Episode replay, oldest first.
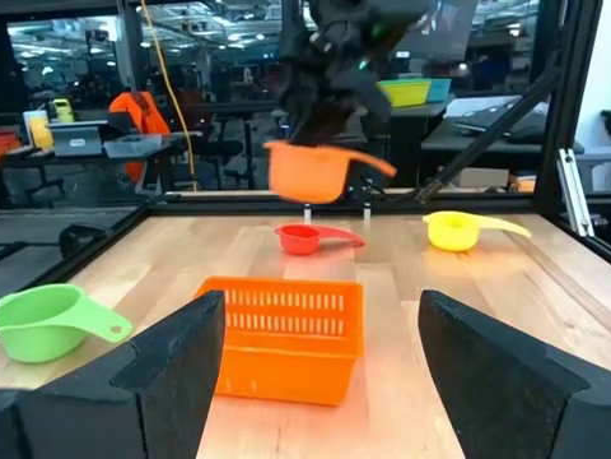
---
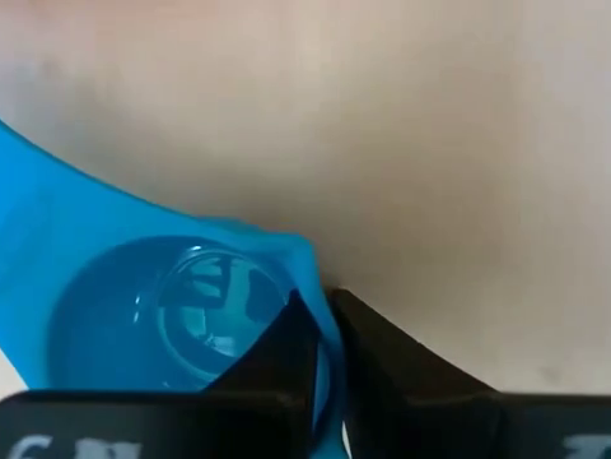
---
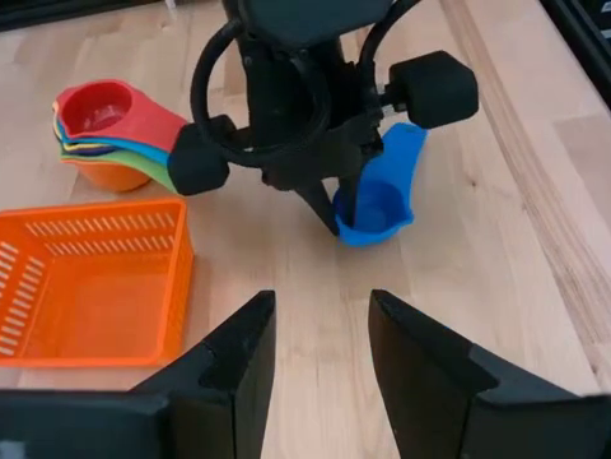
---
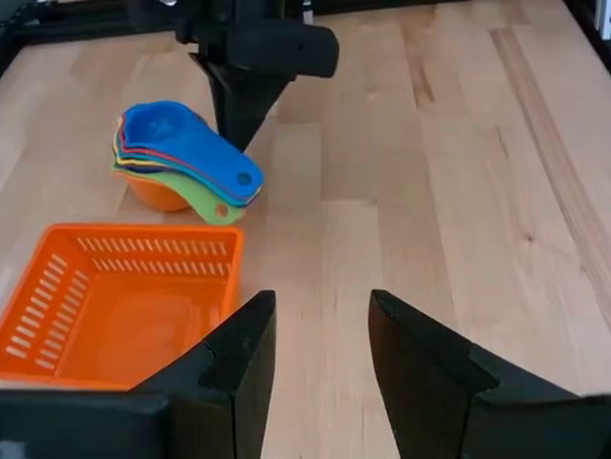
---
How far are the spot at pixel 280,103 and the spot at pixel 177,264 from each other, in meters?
0.22 m.
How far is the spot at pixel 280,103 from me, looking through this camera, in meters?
0.44 m.
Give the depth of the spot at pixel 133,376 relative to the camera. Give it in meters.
0.28 m.
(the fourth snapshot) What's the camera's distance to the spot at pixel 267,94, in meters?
0.31 m.
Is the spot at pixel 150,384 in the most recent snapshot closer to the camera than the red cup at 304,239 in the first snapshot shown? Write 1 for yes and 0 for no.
1
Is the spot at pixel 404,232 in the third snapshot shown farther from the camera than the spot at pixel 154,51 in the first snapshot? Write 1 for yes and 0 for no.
0
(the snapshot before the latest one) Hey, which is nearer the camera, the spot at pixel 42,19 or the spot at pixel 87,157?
The spot at pixel 87,157.
